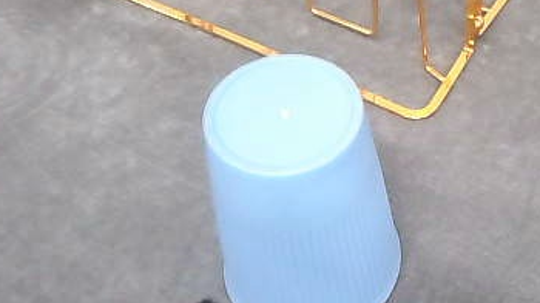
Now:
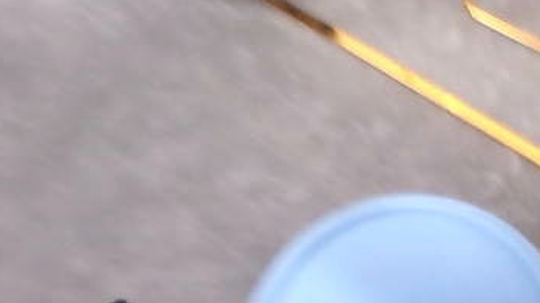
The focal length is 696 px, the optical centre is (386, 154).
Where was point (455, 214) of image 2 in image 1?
[303, 59]
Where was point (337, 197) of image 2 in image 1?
hidden
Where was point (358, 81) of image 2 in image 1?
[239, 59]
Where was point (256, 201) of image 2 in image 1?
[175, 138]
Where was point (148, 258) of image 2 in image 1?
[101, 181]
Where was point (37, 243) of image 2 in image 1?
[13, 180]
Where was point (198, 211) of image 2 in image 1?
[133, 148]
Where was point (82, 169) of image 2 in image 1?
[40, 131]
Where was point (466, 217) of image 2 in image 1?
[308, 60]
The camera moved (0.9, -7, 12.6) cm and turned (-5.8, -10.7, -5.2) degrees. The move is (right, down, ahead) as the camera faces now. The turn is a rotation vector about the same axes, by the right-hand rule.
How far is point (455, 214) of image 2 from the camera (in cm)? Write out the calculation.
Same point in image 1: (303, 59)
Lens distortion: small
Without the rotation = (303, 59) rotated by (5.8, 10.7, 5.2) degrees = (445, -15)
Shift in y = -15 - 214 = -229 px
Pixels from centre = -15 - 154 = -169 px
Depth = (focal length * move down - pixels from centre * move ahead) / shift = (696 * (-7) - (-169) * 12.6) / (-229) = (-4872 - (-2129.4)) / (-229) = -2742.6 / (-229) = 12.0 cm
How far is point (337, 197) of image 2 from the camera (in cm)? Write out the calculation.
Same point in image 1: hidden, so can't triangulate
Estimated depth ≈ 25.2 cm
